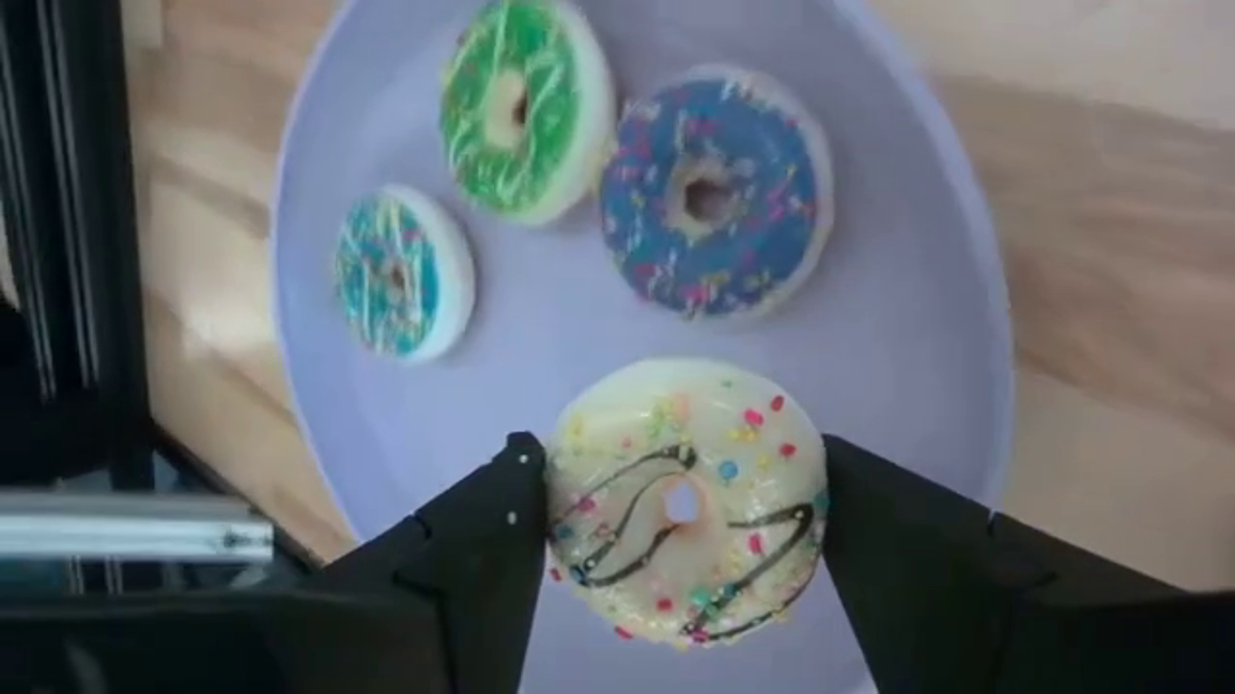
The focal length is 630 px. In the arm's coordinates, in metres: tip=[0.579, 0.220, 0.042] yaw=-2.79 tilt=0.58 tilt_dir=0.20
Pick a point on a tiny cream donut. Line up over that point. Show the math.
Tiny cream donut: pixel (687, 473)
Where the gripper would land: (679, 458)
Error right in the picture ≈ 0.008 m
Error up in the picture ≈ 0.005 m (as if seen from straight overhead; perspective puts the point's pixel below the landing spot)
Picture right, in the arm's axes = (cos(yaw), sin(yaw)) = (cos(-2.79), sin(-2.79)) = (-0.939, -0.344)
Picture up, in the arm's axes = (-sin(yaw), cos(yaw)) = (0.344, -0.939)
Move = error right × picture right + error up × picture up = 0.008 × (-0.939, -0.344) + 0.005 × (0.344, -0.939) = (-0.006, -0.007) m
Target = tip + move = (0.579, 0.220) + (-0.006, -0.007) = (0.573, 0.213) m
Distance to move = √((-0.006)² + (-0.007)²) = 0.009 m
Lined up before the move (within 0.02 m)? 0.009 < 0.02, so yes
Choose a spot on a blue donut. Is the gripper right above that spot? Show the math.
Blue donut: pixel (714, 137)
Where the gripper would land: (679, 458)
Error right in the picture ≈ -0.008 m (as if seen from straight overhead; perspective puts the point's pixel right of the landing spot)
Error up in the picture ≈ 0.054 m
Picture right, in the arm's axes = (cos(yaw), sin(yaw)) = (cos(-2.79), sin(-2.79)) = (-0.939, -0.344)
Picture up, in the arm's axes = (-sin(yaw), cos(yaw)) = (0.344, -0.939)
Move = error right × picture right + error up × picture up = -0.008 × (-0.939, -0.344) + 0.054 × (0.344, -0.939) = (0.026, -0.048) m
Target = tip + move = (0.579, 0.220) + (0.026, -0.048) = (0.605, 0.172) m
Distance to move = √(0.026² + (-0.048)²) = 0.055 m
Lined up (within 0.02 m)? 0.055 ≥ 0.02, so no
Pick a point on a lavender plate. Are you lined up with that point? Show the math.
Lavender plate: pixel (884, 346)
Where the gripper would land: (679, 458)
Error right in the picture ≈ 0.025 m
Error up in the picture ≈ 0.016 m
Picture right, in the arm's axes = (cos(yaw), sin(yaw)) = (cos(-2.79), sin(-2.79)) = (-0.939, -0.344)
Picture up, in the arm's axes = (-sin(yaw), cos(yaw)) = (0.344, -0.939)
Move = error right × picture right + error up × picture up = 0.025 × (-0.939, -0.344) + 0.016 × (0.344, -0.939) = (-0.018, -0.024) m
Target = tip + move = (0.579, 0.220) + (-0.018, -0.024) = (0.561, 0.196) m
Distance to move = √((-0.018)² + (-0.024)²) = 0.030 m
Lined up (within 0.02 m)? 0.030 ≥ 0.02, so no
